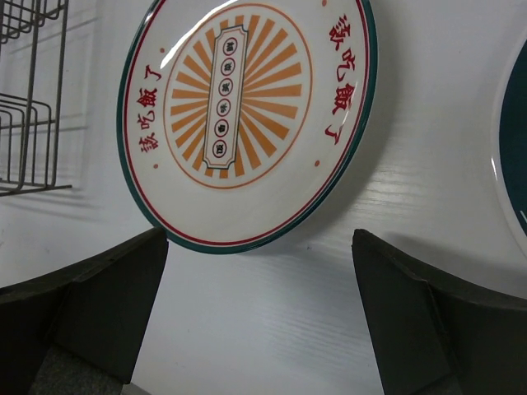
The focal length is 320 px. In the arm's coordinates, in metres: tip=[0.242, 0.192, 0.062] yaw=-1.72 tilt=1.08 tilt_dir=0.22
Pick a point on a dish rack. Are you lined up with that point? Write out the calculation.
Dish rack: at (26, 117)
Spot straight below the gripper: (283, 235)
Gap right in the image: about -0.296 m
Gap up in the image: about 0.113 m
Image right, in the arm's axes = (cos(yaw), sin(yaw)) = (cos(-1.72), sin(-1.72)) = (-0.149, -0.989)
Image up, in the arm's axes = (-sin(yaw), cos(yaw)) = (0.989, -0.149)
Move = gap right * image right + gap up * image up = -0.296 * (-0.149, -0.989) + 0.113 * (0.989, -0.149) = (0.156, 0.276) m
Goal = tip + move = (0.242, 0.192) + (0.156, 0.276) = (0.398, 0.468) m
Distance to move = sqrt(0.156^2 + 0.276^2) = 0.317 m
Lined up (within 0.02 m)? 0.317 >= 0.02, so no
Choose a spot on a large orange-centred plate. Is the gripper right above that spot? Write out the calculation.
Large orange-centred plate: at (245, 96)
Spot straight below the gripper: (283, 235)
Gap right in the image: about -0.040 m
Gap up in the image: about 0.088 m
Image right, in the arm's axes = (cos(yaw), sin(yaw)) = (cos(-1.72), sin(-1.72)) = (-0.149, -0.989)
Image up, in the arm's axes = (-sin(yaw), cos(yaw)) = (0.989, -0.149)
Move = gap right * image right + gap up * image up = -0.040 * (-0.149, -0.989) + 0.088 * (0.989, -0.149) = (0.093, 0.026) m
Goal = tip + move = (0.242, 0.192) + (0.093, 0.026) = (0.335, 0.218) m
Distance to move = sqrt(0.093^2 + 0.026^2) = 0.097 m
Lined up (within 0.02 m)? 0.097 >= 0.02, so no
